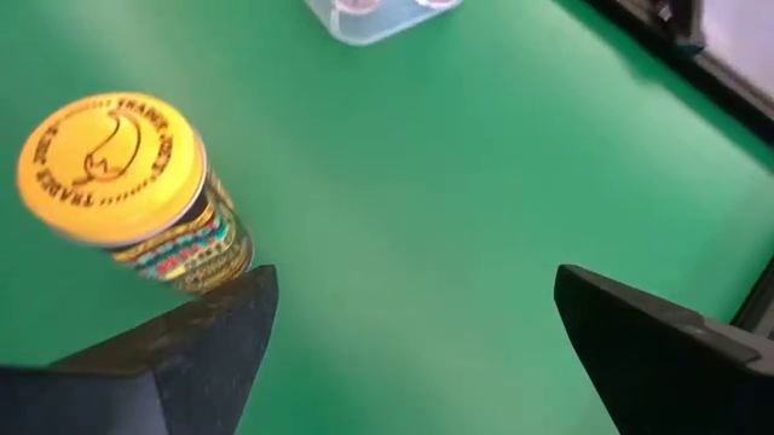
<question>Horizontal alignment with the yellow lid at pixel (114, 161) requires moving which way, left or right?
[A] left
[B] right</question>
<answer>A</answer>
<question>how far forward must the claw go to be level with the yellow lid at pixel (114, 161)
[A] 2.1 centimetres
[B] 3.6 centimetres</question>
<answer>A</answer>
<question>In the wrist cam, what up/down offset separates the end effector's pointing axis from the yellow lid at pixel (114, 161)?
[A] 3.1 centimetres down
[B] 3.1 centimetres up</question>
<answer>B</answer>
